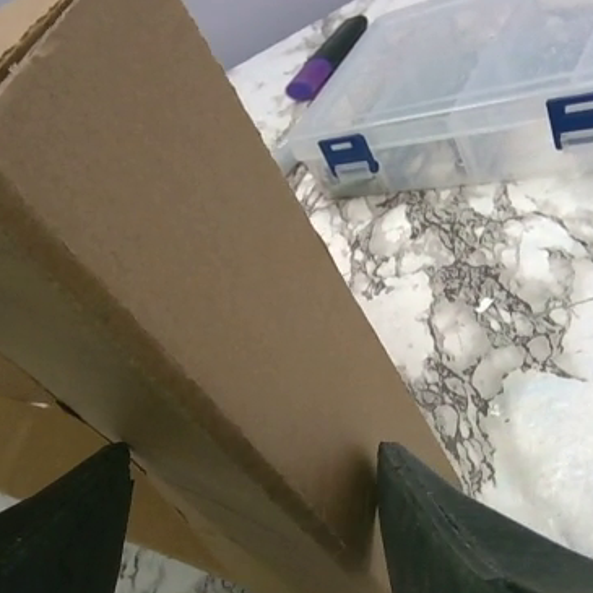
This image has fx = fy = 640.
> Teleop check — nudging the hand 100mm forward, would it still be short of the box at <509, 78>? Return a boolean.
true
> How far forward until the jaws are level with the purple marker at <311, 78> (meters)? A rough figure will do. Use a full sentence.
For the fingertips to be even with the purple marker at <311, 78>, the arm must advance 0.40m.
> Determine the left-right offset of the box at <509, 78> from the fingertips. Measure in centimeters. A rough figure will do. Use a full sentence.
To line the gripper up with the box at <509, 78>, it needs to move 11cm to the right.
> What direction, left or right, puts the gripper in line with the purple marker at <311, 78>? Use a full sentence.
Measured against the claw, the purple marker at <311, 78> lies right.
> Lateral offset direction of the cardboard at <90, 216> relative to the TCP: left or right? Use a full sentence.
In the photo, the cardboard at <90, 216> is found to the left of the gripper.
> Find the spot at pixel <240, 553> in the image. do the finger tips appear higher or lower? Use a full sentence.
In the image, the finger tips appear higher than the spot at pixel <240, 553>.
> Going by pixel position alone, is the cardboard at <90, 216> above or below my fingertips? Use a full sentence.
The cardboard at <90, 216> appears above the fingertips in the photo.
